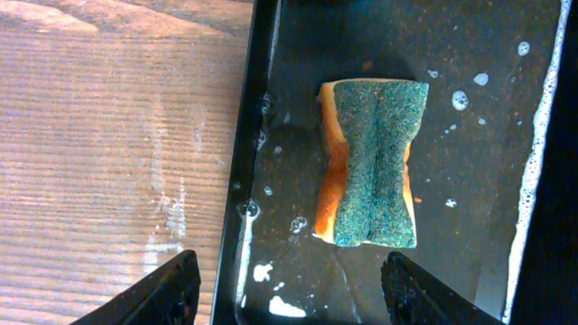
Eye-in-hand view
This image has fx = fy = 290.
How big a vertical shift, in the tool frame, aims the gripper at the wet rectangular black tray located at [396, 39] (mm)? Return JSON. Use signs: + is up.

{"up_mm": 62}

how far left or right do the fingers have to go to be in line with the wet rectangular black tray
Report lengths in mm. Return JSON. Count right as positive.

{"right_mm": 62}

From the tips of the fingers, how far forward along the approach axis is the wet rectangular black tray (mm)? Return JSON.

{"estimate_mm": 116}

